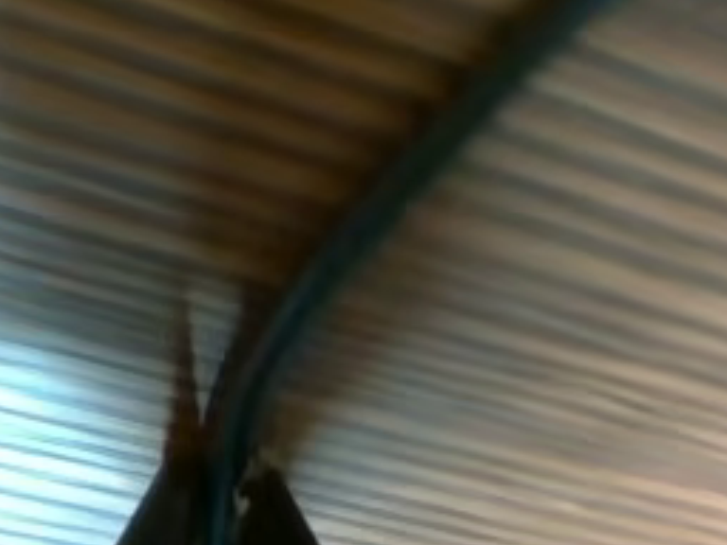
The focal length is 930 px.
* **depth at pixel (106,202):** 7.6 centimetres
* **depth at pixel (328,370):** 9.0 centimetres
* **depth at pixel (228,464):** 9.5 centimetres
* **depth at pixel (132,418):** 9.0 centimetres
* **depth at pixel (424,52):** 7.2 centimetres
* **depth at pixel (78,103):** 7.0 centimetres
